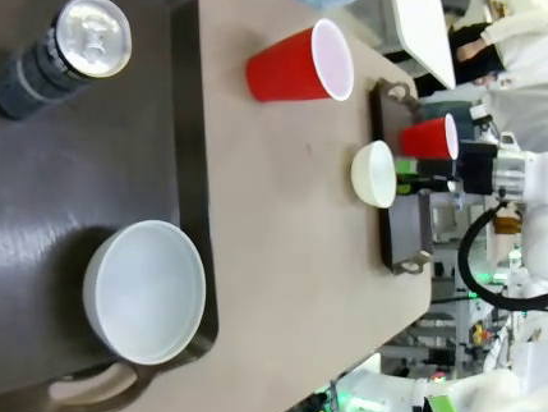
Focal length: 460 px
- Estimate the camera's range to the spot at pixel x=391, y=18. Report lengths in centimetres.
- 138.6cm.
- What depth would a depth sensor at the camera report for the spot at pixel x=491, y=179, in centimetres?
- 65.0cm.
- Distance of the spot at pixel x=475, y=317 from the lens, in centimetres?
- 258.9cm.
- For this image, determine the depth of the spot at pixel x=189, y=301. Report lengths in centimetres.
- 40.9cm.
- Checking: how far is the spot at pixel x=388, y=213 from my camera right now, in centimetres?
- 89.9cm.
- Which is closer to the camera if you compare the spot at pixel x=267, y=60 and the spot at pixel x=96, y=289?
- The spot at pixel x=96, y=289.
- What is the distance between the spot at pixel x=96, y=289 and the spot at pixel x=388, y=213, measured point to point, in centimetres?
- 68.3cm.
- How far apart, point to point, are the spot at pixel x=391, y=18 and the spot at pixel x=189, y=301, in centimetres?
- 128.1cm.
